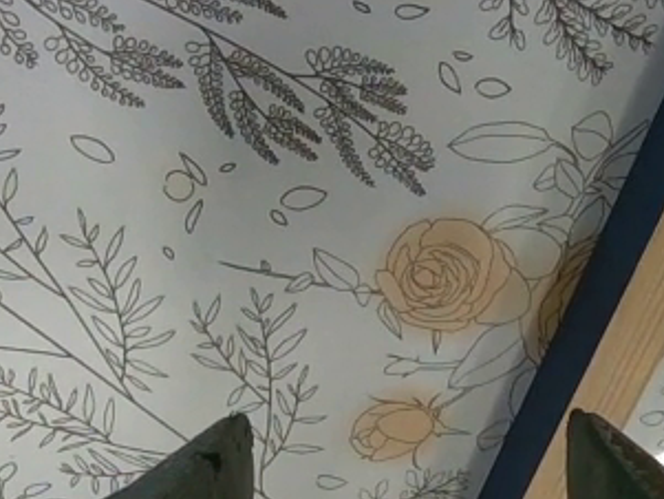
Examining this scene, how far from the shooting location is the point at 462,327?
0.187 meters

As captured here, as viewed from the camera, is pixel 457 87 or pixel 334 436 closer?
pixel 457 87

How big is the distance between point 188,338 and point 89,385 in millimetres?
23

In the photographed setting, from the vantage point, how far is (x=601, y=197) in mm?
177

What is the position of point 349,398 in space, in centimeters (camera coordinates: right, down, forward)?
(0.4, 3.3, 19.2)

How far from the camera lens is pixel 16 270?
173 millimetres

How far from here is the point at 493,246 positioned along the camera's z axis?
0.590 ft

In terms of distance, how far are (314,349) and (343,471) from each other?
3.4 centimetres

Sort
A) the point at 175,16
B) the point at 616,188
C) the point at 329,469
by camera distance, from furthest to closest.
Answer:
the point at 329,469 → the point at 616,188 → the point at 175,16

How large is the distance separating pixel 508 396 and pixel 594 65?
0.076 metres

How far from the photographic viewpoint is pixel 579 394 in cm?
17.5

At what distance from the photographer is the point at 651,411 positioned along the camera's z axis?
0.660 feet

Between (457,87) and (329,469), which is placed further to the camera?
(329,469)

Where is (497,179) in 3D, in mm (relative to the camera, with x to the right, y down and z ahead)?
(34, -14, 174)

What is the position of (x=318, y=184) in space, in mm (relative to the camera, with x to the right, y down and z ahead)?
(-2, -12, 171)

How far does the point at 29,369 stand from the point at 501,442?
0.106 m

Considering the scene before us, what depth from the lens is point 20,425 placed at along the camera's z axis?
18.6 centimetres

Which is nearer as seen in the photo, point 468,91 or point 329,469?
point 468,91

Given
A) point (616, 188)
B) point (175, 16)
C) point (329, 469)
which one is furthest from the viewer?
point (329, 469)

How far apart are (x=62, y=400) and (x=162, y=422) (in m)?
0.021

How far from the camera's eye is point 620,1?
0.531ft

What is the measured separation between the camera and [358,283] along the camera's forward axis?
181 millimetres

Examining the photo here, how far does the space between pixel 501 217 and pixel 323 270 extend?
3.8 centimetres
